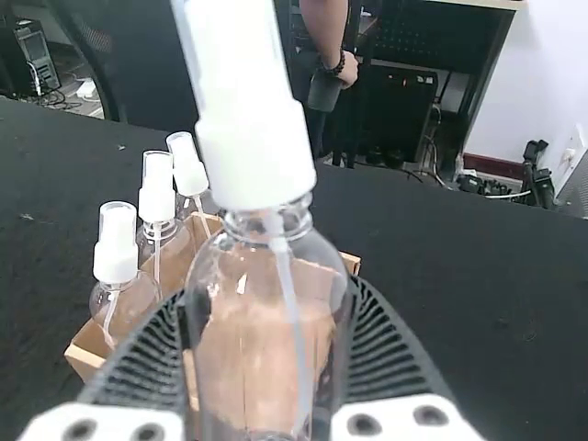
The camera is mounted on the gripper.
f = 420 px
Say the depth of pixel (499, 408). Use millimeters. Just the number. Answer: 286
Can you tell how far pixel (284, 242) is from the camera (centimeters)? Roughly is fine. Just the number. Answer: 10
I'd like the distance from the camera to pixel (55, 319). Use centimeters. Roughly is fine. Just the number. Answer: 32
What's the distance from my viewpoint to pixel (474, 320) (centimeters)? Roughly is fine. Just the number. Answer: 34
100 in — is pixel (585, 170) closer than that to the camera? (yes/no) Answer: Yes
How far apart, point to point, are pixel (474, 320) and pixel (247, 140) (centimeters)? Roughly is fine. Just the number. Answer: 31
